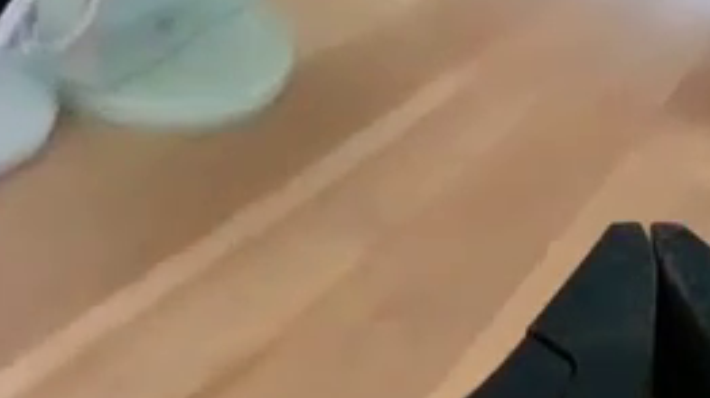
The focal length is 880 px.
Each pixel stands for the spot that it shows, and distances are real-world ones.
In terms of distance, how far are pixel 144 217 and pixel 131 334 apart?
0.169 ft

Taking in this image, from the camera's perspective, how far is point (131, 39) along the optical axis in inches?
15.39

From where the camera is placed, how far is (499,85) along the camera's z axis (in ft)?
1.327

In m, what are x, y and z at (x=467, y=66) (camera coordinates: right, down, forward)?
(0.053, -0.063, 0.413)

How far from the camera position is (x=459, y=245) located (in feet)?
1.058

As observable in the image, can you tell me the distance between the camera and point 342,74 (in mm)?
397

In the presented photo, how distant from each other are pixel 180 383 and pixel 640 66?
0.922ft

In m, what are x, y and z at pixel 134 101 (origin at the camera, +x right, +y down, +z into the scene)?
(-0.083, -0.039, 0.365)

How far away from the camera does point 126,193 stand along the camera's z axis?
1.060 ft

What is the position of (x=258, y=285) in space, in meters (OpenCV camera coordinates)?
(-0.029, 0.027, 0.298)

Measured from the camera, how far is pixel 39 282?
28.8 cm

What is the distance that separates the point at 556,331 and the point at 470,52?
14.07 inches

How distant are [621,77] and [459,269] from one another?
168 mm

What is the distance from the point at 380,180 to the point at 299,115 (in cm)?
4.9

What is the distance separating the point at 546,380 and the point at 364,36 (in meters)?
0.367

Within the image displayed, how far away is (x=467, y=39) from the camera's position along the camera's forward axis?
0.430 metres

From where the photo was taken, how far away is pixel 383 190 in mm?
340

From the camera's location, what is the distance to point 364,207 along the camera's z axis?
332 mm
